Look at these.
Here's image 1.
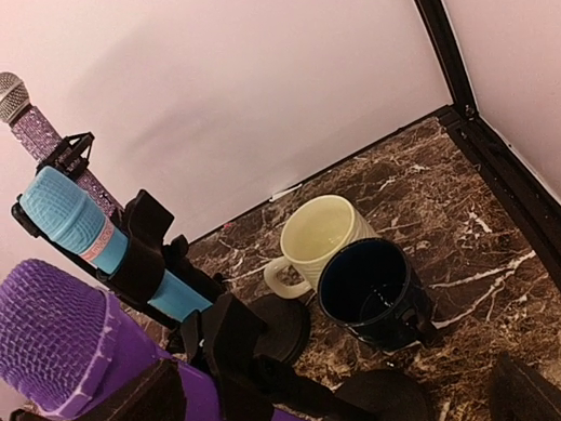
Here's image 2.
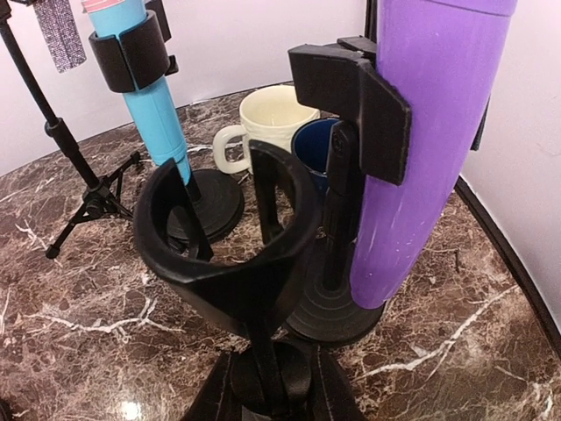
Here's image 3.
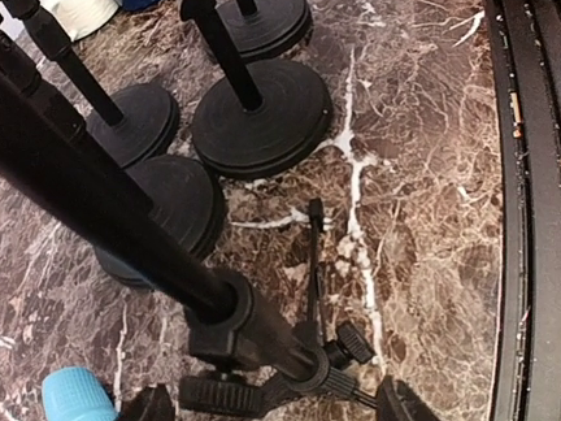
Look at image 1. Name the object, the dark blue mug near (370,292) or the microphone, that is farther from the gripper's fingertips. The dark blue mug.
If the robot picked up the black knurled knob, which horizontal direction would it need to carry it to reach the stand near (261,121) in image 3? Left.
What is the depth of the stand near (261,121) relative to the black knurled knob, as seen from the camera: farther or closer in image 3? Farther.
